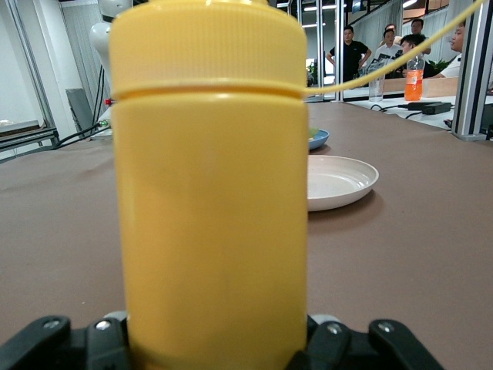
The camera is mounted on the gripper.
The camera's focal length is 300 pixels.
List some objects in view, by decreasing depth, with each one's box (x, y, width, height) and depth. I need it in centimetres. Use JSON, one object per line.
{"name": "black power adapter", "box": [421, 103, 30, 12], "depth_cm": 103.0}
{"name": "blue bowl", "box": [308, 130, 22, 20], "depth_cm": 66.9}
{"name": "white plate", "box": [307, 156, 72, 55], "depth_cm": 42.9}

